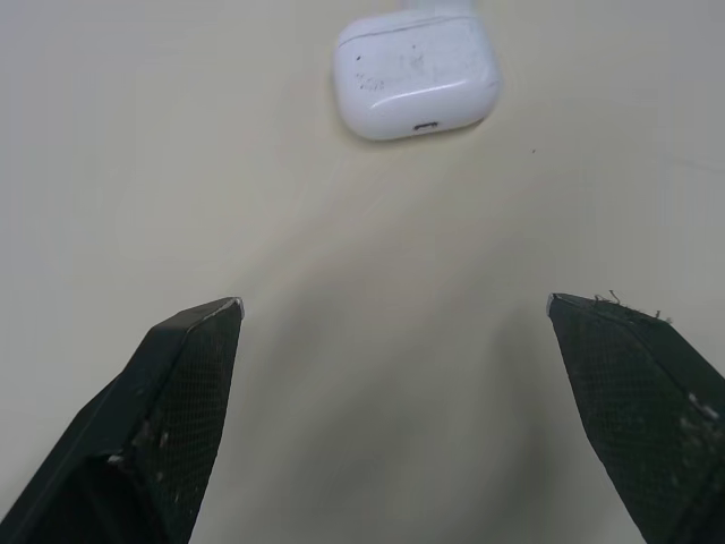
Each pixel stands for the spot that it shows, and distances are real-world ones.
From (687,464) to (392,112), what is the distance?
0.342 feet

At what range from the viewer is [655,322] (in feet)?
0.24

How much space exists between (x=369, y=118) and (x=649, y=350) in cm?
9.3

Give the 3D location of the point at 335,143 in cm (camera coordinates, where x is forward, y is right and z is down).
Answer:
(14.5, -0.9, -4.2)

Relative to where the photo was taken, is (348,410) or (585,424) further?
(348,410)

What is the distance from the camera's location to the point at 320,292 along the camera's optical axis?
4.89 inches

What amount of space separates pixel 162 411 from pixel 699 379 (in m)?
0.08

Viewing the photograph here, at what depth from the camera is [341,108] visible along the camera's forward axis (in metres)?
0.13

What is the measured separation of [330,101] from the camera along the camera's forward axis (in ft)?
0.50

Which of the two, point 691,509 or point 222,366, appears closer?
point 691,509

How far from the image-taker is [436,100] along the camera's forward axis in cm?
12.6

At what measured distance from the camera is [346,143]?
0.474 ft

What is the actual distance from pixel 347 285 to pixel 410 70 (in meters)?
0.06

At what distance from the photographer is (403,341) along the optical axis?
0.12 m

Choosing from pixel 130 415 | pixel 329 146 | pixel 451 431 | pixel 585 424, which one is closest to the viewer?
pixel 130 415

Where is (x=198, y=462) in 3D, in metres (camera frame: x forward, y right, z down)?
(0.073, -0.027, 0.032)

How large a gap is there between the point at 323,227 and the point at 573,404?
0.08m

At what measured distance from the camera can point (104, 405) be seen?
6.1 cm

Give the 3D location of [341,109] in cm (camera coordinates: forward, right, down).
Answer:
(13.4, -0.7, -4.9)

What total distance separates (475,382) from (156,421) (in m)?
0.08

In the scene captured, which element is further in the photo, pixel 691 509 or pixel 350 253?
pixel 350 253

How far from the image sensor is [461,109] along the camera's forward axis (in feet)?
0.42

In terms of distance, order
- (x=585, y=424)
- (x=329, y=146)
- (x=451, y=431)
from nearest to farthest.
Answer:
1. (x=585, y=424)
2. (x=451, y=431)
3. (x=329, y=146)
